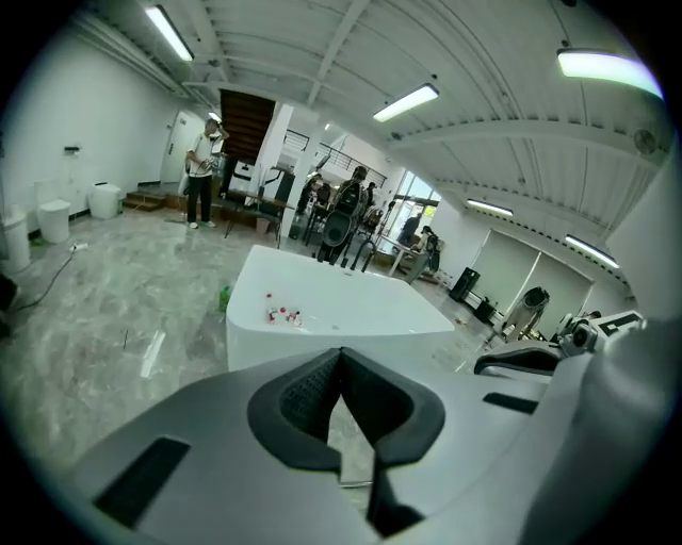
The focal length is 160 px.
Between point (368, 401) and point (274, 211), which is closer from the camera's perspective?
point (368, 401)

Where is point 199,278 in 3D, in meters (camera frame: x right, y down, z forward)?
(-1.386, 0.093, 1.293)

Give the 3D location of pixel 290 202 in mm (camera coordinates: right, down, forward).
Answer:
(-1054, -1393, 3166)

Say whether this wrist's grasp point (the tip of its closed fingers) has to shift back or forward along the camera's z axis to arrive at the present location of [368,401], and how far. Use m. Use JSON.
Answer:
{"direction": "back", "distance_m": 0.038}

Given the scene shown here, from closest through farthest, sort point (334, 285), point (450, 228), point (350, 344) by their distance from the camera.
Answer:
1. point (350, 344)
2. point (334, 285)
3. point (450, 228)

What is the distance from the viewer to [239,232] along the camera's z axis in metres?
2.620

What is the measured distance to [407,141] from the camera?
2.690 m

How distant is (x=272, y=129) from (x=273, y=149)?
438 mm

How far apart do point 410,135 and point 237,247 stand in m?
3.859

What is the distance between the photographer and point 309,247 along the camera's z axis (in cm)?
322.0

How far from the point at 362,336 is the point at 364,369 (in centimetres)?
68.9

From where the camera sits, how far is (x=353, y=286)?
1251mm

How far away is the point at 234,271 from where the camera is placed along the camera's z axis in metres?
1.626

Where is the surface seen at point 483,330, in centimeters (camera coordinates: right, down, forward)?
(336.5, 145.9, 294.4)

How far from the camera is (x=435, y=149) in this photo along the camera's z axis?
2.705m

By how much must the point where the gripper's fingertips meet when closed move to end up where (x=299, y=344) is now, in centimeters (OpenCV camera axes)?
(-17.1, 25.0, 49.3)

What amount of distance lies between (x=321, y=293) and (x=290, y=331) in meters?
0.584

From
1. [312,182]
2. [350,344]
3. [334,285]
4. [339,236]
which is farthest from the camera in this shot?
[312,182]

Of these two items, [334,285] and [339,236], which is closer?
[334,285]

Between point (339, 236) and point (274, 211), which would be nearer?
point (339, 236)

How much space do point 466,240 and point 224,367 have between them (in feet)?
21.196

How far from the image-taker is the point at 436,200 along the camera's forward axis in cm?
486.5

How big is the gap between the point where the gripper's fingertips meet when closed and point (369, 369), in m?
0.036

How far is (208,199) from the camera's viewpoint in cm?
209.4

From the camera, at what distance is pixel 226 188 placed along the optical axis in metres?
3.148

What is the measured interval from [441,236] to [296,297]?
19.436ft

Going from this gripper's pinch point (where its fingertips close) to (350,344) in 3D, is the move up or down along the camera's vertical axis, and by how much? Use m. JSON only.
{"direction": "down", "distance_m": 0.298}
